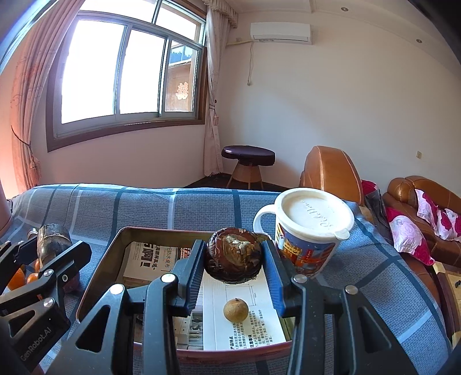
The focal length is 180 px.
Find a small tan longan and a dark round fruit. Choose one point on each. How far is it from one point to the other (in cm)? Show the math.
Small tan longan: at (235, 309), depth ≈ 14.6 cm
Dark round fruit: at (233, 261), depth ≈ 10.2 cm
Difference across the image ≈ 6.9 cm
Depth difference = 14.6 − 10.2 = 4.4 cm
Straight-line distance = √(difference across the image² + depth difference²) = √(6.9² + 4.4²) = 8.2 cm
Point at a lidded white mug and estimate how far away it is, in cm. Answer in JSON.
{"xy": [311, 231], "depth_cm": 15.9}
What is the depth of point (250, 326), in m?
0.148
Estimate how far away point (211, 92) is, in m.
1.930
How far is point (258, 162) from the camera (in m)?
1.840
